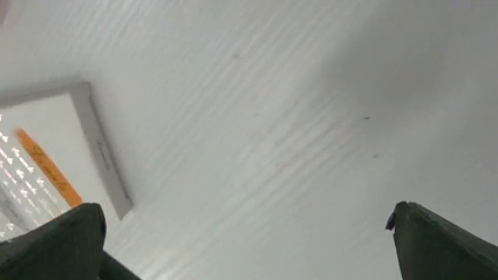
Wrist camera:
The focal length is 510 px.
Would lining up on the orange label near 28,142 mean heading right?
No.
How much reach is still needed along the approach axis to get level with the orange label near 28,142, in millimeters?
~94 millimeters.
